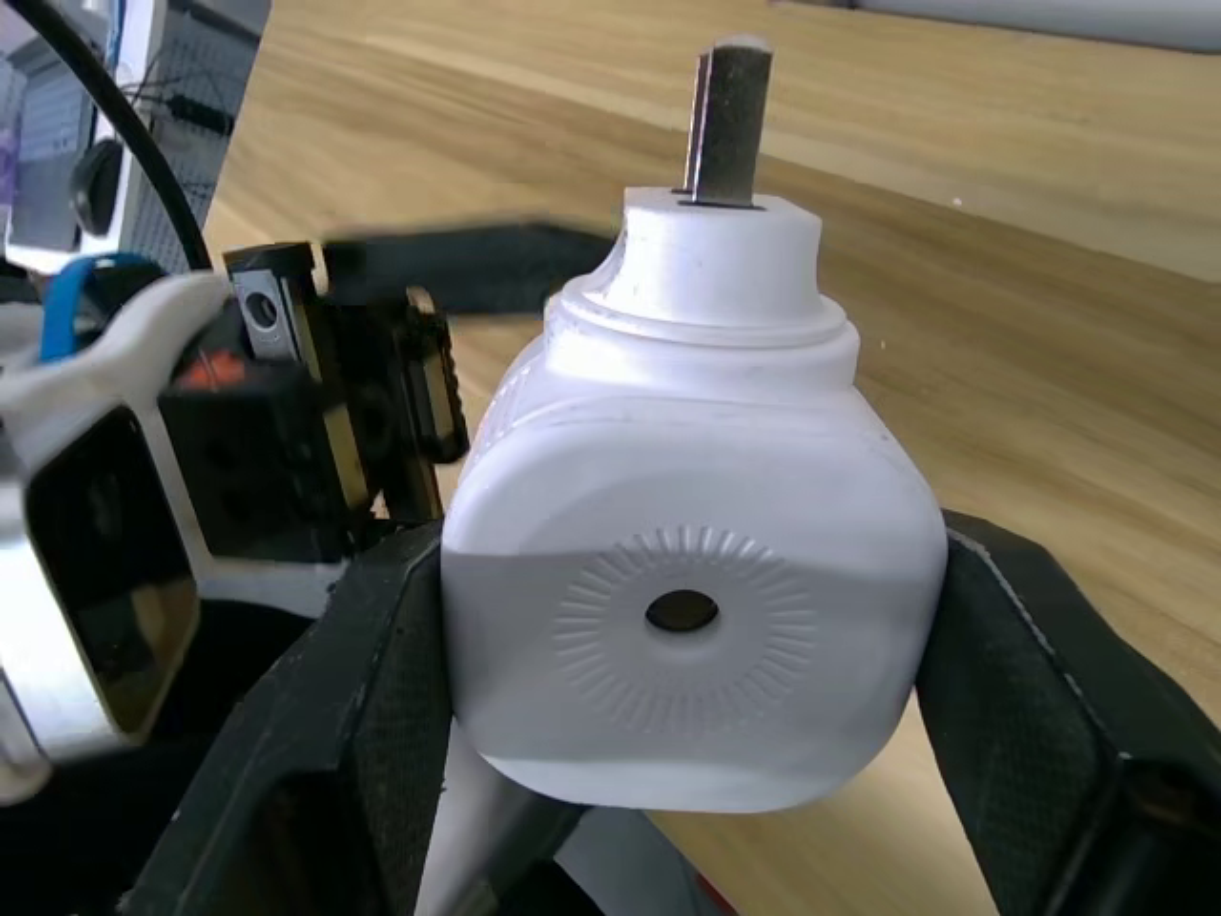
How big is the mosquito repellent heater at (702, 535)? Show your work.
Real size ≈ 7.3 cm
Opposite edges: (604, 804), (818, 220)
Apparent size = sqrt((818 - 604)^2 + (804 - 220)^2) = 622 px
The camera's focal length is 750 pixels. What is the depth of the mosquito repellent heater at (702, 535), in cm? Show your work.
Distance from the camera = focal length * real size / apparent size = 750 * 7.3 / 622 = 8.8 cm
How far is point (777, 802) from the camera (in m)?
0.094
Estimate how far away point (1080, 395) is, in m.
0.209
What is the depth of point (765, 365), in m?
0.077
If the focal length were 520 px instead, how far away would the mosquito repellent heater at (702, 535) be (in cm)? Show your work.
Distance from the camera = focal length * real size / apparent size = 520 * 7.3 / 622 = 6.1 cm
